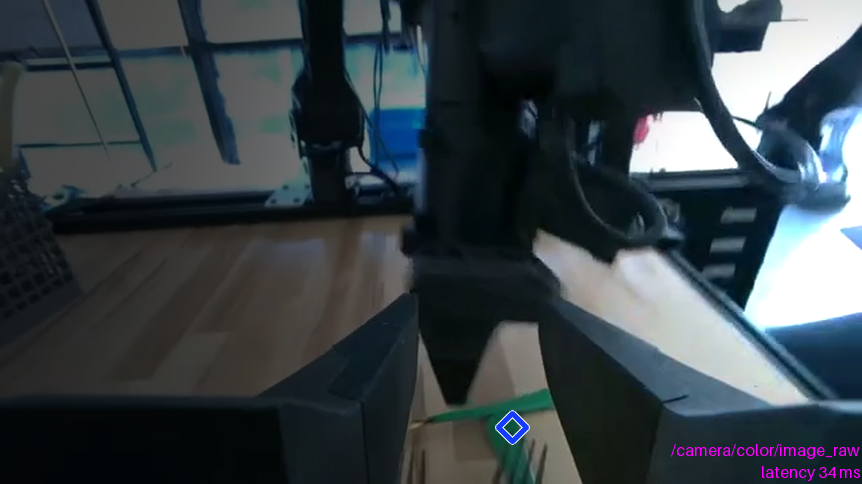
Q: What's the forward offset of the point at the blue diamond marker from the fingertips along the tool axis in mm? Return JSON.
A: {"estimate_mm": 113}
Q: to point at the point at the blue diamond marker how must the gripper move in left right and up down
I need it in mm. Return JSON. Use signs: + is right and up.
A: {"right_mm": 37, "up_mm": -138}
